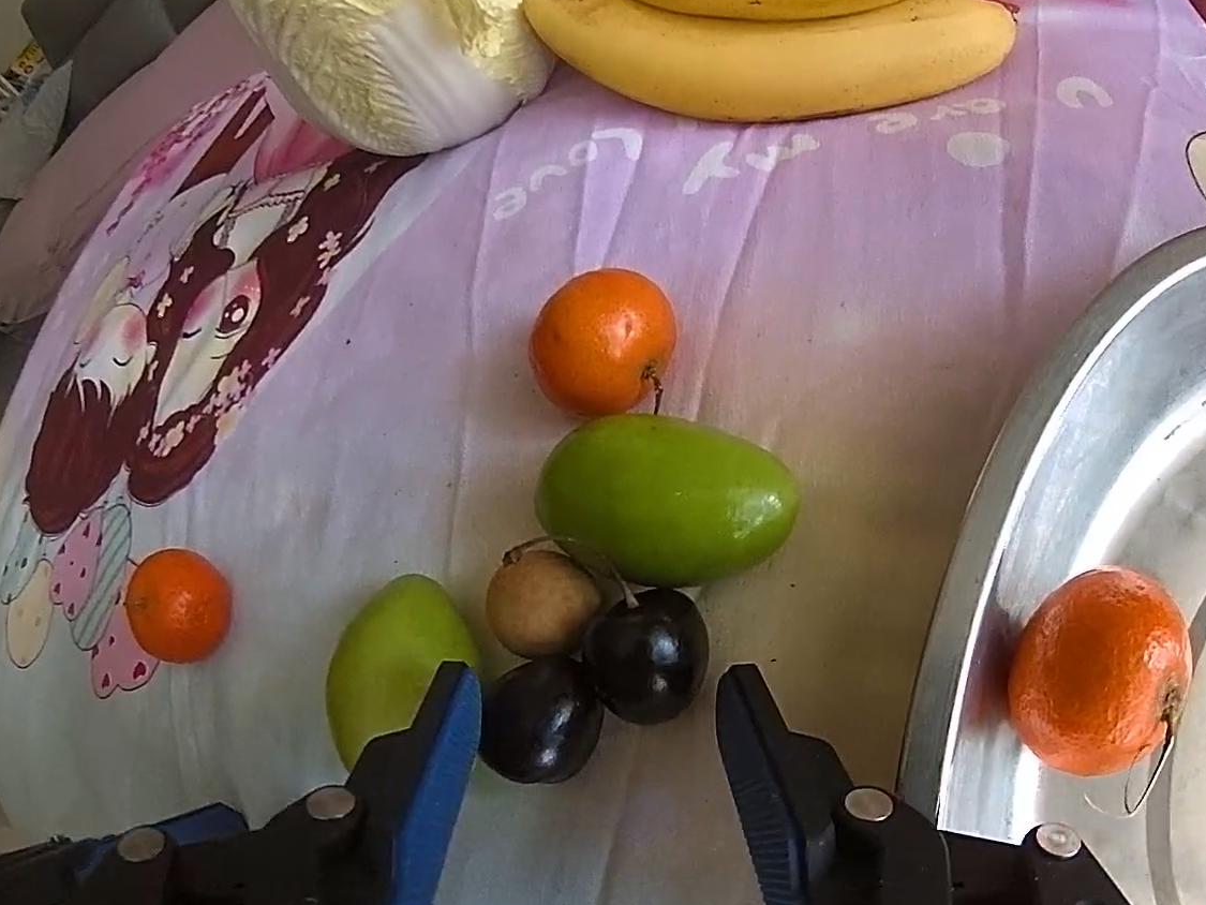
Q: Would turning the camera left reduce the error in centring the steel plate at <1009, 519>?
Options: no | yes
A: no
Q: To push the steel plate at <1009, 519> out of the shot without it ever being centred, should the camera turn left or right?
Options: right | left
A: left
